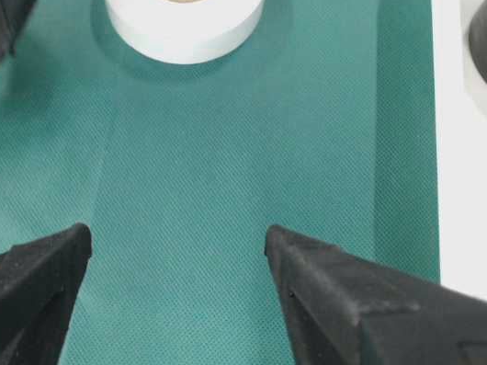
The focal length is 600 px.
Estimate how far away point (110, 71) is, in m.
0.277
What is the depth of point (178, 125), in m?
0.268
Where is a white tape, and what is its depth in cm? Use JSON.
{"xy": [183, 22], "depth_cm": 26.1}
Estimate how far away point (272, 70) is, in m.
0.275
